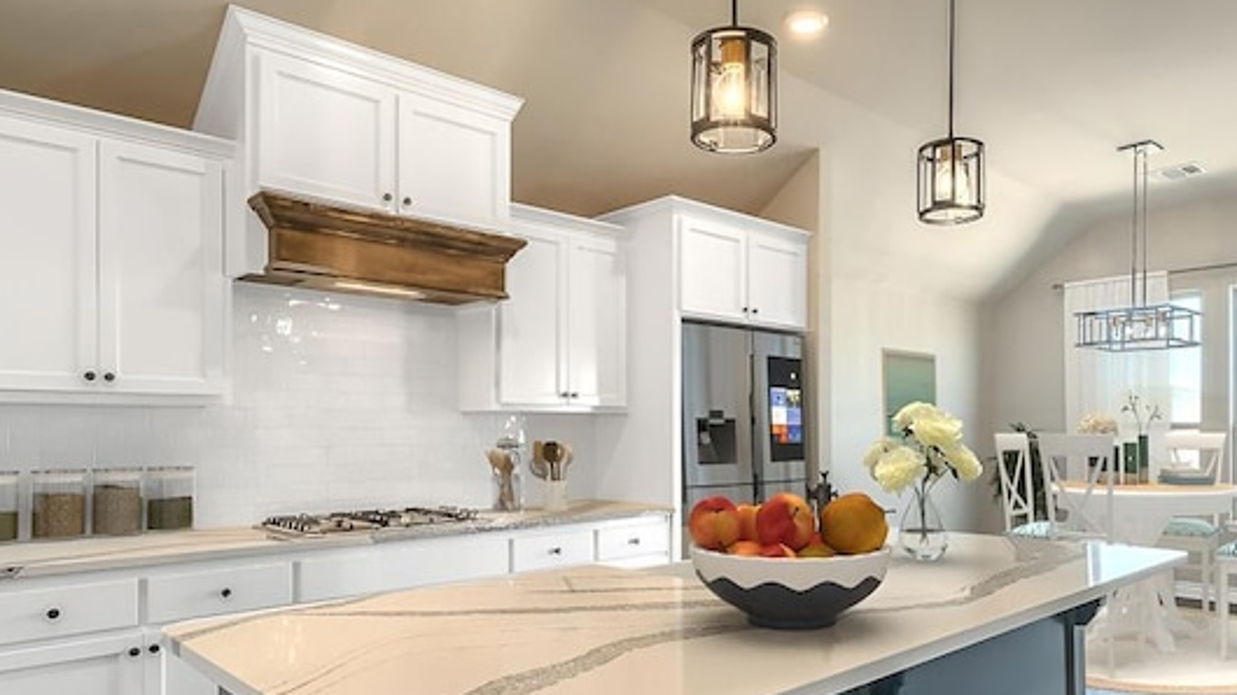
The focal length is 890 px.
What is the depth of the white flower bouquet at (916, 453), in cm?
212.9
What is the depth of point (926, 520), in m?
2.311
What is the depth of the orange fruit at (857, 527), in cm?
147.9
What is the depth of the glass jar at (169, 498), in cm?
302.0
